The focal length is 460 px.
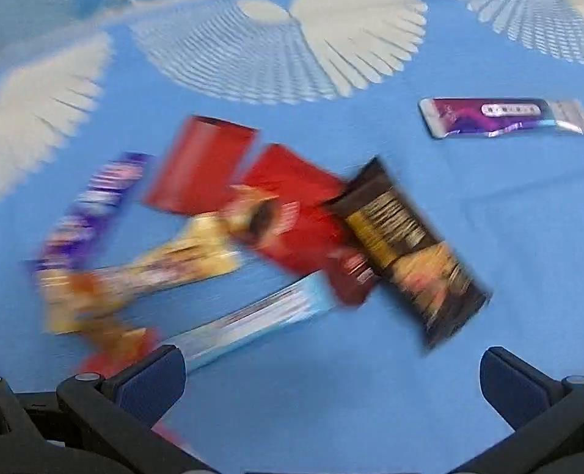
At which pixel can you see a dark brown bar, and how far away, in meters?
(406, 246), 0.262 meters

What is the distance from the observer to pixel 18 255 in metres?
0.289

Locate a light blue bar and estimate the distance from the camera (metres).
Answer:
(255, 320), 0.264 metres

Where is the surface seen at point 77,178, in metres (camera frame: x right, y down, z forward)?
(-0.162, -0.044, 0.313)

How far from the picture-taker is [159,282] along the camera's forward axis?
0.863 feet

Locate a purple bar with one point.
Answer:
(94, 210)

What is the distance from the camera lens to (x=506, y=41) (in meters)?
0.366

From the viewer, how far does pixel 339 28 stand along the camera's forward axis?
0.369 metres

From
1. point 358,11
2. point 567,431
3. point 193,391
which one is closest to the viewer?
point 567,431

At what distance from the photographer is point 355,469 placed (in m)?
0.227

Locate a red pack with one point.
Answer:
(295, 223)

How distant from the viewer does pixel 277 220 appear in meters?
0.287

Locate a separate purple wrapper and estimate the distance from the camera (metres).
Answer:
[507, 116], 0.323 metres

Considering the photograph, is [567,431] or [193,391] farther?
[193,391]

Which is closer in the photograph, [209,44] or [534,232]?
[534,232]

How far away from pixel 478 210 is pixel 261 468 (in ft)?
0.710

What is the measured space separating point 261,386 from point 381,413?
7.0 cm

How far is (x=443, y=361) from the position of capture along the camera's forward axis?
0.825 feet

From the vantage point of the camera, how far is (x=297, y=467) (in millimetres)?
229

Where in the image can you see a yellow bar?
[152,271]

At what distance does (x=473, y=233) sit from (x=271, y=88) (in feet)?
0.610

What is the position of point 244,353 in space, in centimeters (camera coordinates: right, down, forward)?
(-2.9, 6.7, 25.8)

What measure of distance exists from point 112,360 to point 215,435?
77 mm
